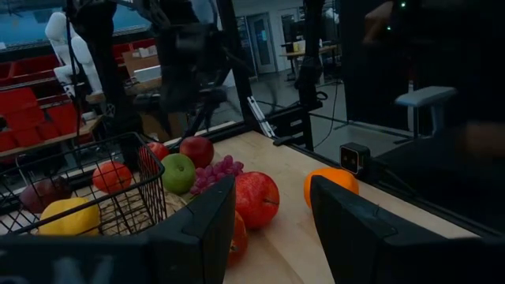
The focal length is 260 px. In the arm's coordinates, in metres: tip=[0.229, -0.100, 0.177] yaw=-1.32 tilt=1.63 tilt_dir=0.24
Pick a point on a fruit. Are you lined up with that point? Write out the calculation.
Fruit: pixel (256, 207)
Where the gripper would land if lowered vertically: below the picture
Error right in the picture ≈ -0.034 m
Error up in the picture ≈ 0.215 m
Picture right, in the arm's axes = (cos(yaw), sin(yaw)) = (cos(-1.32), sin(-1.32)) = (0.248, -0.969)
Picture up, in the arm's axes = (-sin(yaw), cos(yaw)) = (0.969, 0.248)
Move = error right * picture right + error up * picture up = -0.034 * (0.248, -0.969) + 0.215 * (0.969, 0.248) = (0.200, 0.086) m
Target = tip + move = (0.229, -0.100) + (0.200, 0.086) = (0.429, -0.014) m
Length of the move = sqrt(0.200^2 + 0.086^2) = 0.218 m
Lined up (within 0.02 m)? 0.218 >= 0.02, so no
